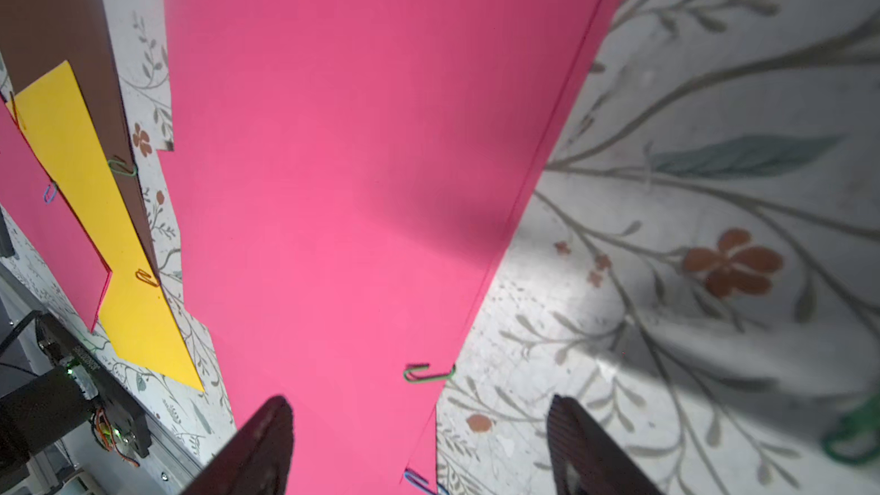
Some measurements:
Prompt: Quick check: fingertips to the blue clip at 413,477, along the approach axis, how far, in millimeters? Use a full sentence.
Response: The along-axis distance from the fingertips to the blue clip at 413,477 works out to 35 millimeters.

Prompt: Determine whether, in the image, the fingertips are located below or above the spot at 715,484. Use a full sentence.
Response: The fingertips appear above the spot at 715,484 in the image.

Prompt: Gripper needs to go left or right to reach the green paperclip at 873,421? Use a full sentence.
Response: To reach the green paperclip at 873,421, the hand has to go right.

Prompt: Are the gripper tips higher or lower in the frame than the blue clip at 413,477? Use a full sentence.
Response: In the frame, the gripper tips appear higher than the blue clip at 413,477.

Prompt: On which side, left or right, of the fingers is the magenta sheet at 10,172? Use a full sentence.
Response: To grasp the magenta sheet at 10,172, the jaws have to slide left.

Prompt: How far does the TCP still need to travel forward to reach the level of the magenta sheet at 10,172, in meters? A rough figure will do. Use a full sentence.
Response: Looking down the gripper's axis, the fingertips are behind the magenta sheet at 10,172 by 0.23 meters.

